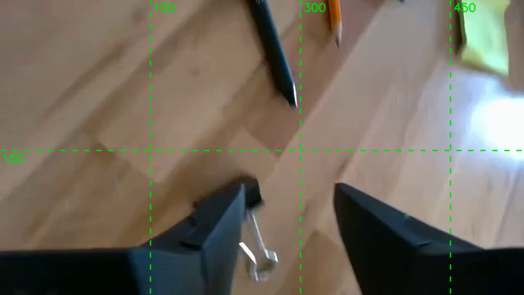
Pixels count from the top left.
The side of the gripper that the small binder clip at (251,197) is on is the left.
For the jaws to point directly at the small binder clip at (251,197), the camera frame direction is down.
